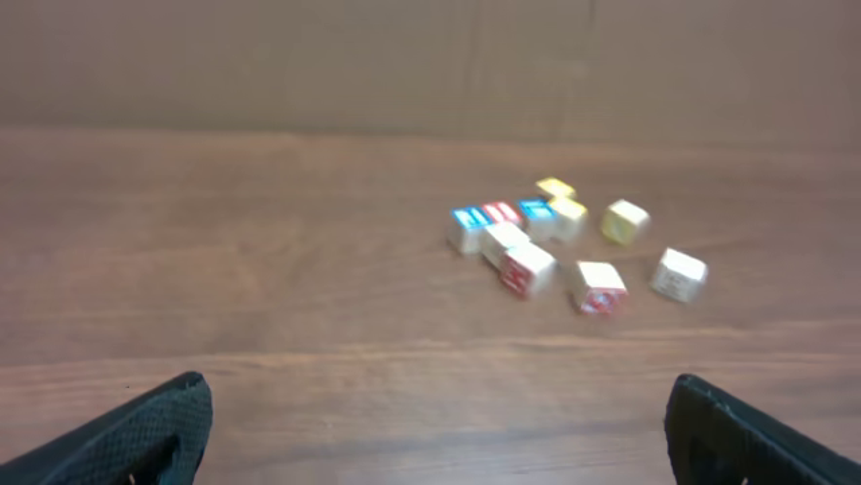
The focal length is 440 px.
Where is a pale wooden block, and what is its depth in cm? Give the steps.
Location: (528, 267)
Endpoints: (515, 293), (538, 247)
Apparent span = sqrt((538 - 515)**2 + (293 - 247)**2) = 51 px
Physical span ~ 4.4 cm
Depth = focal length * physical span / apparent span = 440 * 4.4 / 51 = 38.0 cm
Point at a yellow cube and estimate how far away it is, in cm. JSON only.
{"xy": [554, 187], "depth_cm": 47.1}
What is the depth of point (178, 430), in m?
0.080
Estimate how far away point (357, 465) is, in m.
0.246
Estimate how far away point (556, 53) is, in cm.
58.9
